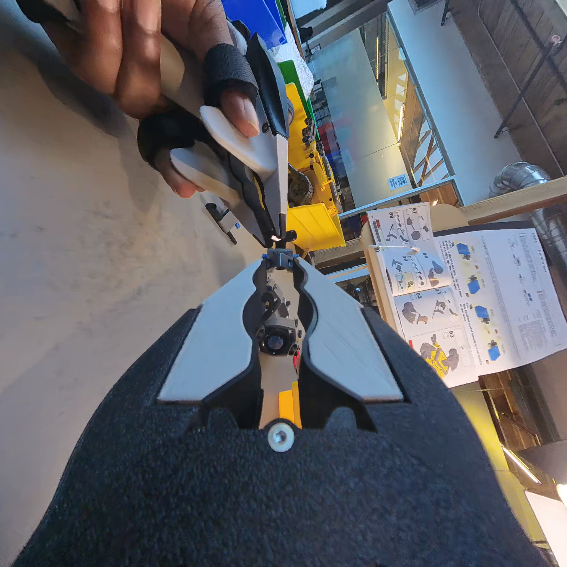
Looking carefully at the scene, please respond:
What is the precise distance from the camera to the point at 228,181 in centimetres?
16.4

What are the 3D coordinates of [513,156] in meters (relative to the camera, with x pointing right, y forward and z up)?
(3.143, 3.244, 1.730)

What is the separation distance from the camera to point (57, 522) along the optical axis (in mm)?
43

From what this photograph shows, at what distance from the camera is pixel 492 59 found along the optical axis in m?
3.442

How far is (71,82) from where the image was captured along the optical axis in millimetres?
145

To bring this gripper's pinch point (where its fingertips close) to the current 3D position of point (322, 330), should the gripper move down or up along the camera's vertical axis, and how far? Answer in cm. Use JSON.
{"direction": "down", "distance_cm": 3.1}

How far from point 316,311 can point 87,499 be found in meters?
0.076

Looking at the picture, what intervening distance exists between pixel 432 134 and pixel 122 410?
5224 millimetres

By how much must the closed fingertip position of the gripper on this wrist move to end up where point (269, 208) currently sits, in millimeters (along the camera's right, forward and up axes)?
(-9, 4, 35)

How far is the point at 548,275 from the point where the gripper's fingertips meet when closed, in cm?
71.2

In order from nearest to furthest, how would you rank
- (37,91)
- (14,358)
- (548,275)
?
1. (14,358)
2. (37,91)
3. (548,275)

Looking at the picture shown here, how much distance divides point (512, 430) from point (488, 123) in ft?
15.364

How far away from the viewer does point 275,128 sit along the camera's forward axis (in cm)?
15.0

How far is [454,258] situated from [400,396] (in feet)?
1.763

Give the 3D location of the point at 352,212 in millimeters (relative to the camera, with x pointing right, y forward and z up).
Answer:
(1203, 4133, 1239)

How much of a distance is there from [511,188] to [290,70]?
351.2 cm

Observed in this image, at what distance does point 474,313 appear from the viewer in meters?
0.474

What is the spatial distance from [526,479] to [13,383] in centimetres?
263.5

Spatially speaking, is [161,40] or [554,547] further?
[554,547]

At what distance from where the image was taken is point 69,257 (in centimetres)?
12.0

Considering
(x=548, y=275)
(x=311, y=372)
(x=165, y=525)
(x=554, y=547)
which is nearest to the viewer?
(x=165, y=525)

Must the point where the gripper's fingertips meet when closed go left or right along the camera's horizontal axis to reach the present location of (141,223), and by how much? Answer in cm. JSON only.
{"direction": "left", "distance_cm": 9.9}

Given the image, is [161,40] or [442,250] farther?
[442,250]

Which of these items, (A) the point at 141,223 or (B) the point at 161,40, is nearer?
(B) the point at 161,40

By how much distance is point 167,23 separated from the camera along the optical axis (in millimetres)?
127

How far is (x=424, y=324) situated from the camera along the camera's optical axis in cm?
45.7

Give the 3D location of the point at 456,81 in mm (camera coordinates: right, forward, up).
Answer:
(2673, 3671, 3124)
